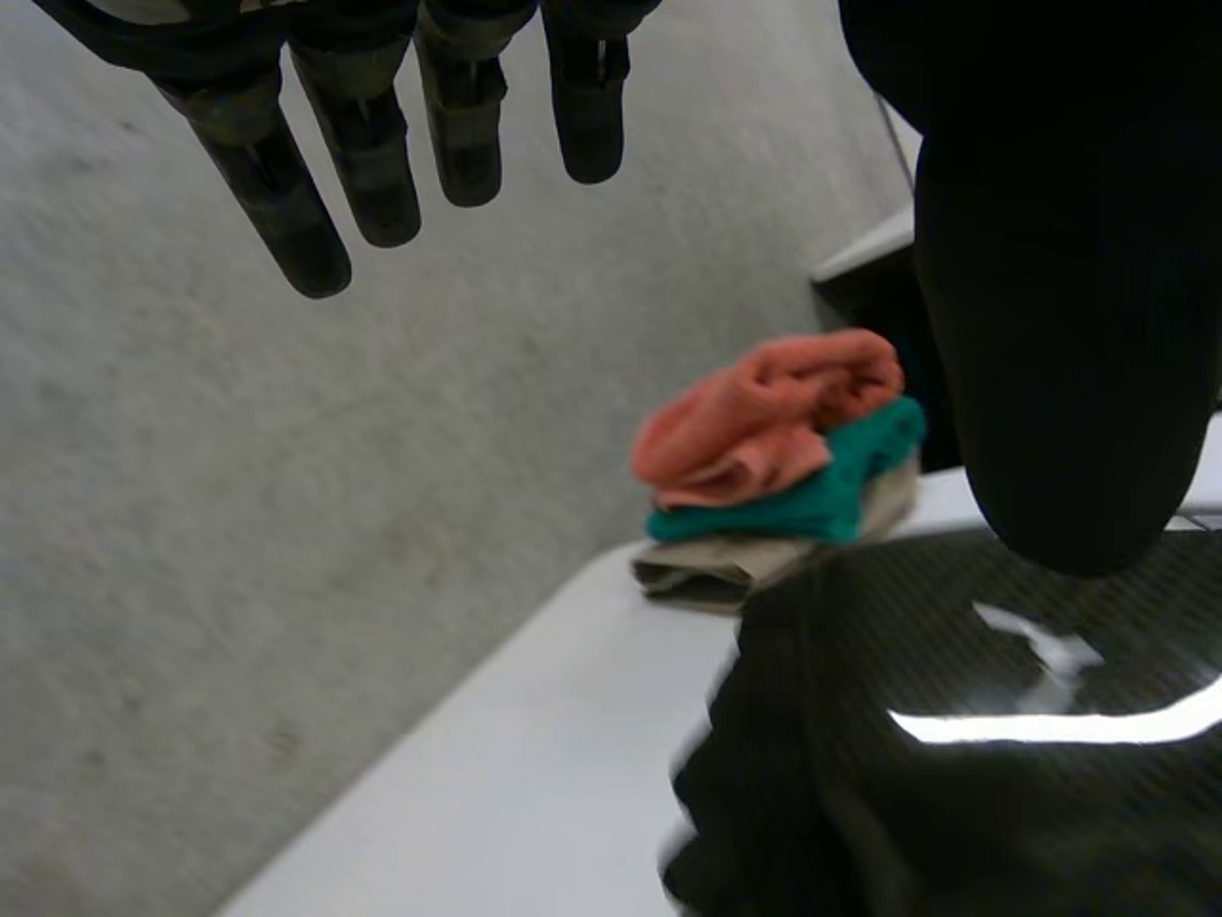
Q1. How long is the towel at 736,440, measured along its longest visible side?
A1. 22.2 cm.

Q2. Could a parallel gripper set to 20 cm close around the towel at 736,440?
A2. Yep.

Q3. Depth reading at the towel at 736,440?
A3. 57.9 cm.

